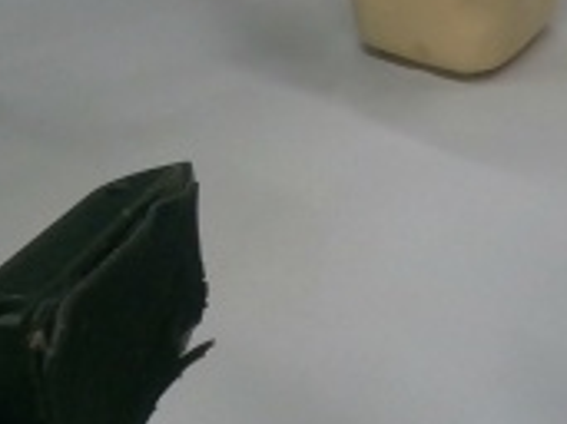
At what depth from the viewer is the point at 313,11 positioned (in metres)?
0.40

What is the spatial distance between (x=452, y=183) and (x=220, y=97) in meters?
0.12

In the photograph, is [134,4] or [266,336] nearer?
[266,336]

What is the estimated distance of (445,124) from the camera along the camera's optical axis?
29.7cm

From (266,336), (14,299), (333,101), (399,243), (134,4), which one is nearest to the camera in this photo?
(14,299)

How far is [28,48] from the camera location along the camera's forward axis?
40.9 centimetres

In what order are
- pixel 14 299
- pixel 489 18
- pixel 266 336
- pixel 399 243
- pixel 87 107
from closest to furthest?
pixel 14 299 < pixel 266 336 < pixel 399 243 < pixel 489 18 < pixel 87 107

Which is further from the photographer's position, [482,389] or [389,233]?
[389,233]

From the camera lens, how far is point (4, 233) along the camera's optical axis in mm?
288

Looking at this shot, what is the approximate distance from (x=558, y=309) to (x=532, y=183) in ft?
0.20

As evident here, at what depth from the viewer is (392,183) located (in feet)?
0.90

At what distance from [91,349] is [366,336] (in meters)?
0.15

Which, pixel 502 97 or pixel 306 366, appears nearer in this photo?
pixel 306 366

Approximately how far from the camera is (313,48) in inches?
14.43

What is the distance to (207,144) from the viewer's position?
1.030 feet

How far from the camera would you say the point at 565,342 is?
204 mm

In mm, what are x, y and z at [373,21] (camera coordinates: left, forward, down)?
(-42, 331, -89)

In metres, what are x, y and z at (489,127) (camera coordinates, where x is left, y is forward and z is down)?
(-0.086, 0.291, -0.035)

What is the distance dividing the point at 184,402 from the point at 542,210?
13.4 cm

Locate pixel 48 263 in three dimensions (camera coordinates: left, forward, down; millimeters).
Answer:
(22, 75, 5)

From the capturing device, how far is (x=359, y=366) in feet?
0.70

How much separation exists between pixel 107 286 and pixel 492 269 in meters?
0.18

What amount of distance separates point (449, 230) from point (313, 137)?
0.08 meters
